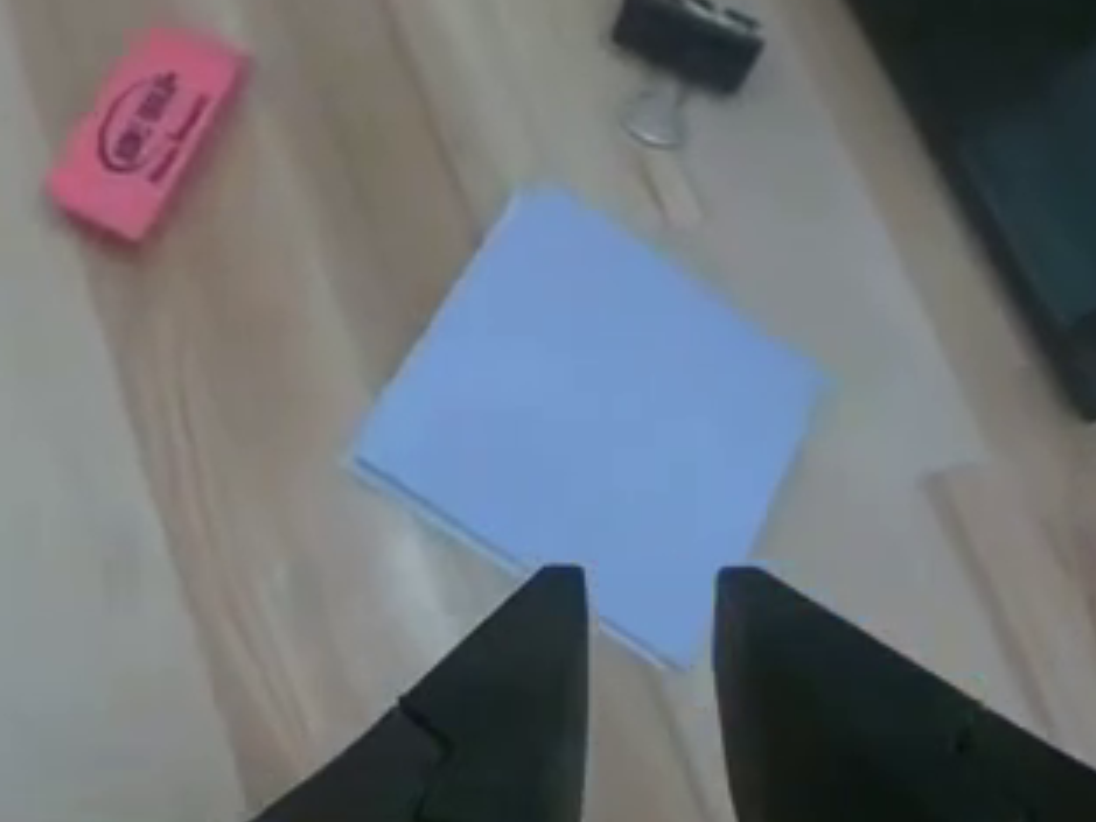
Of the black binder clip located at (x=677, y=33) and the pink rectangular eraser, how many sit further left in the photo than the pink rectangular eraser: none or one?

None.

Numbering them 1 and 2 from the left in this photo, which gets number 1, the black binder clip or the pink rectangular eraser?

The pink rectangular eraser.

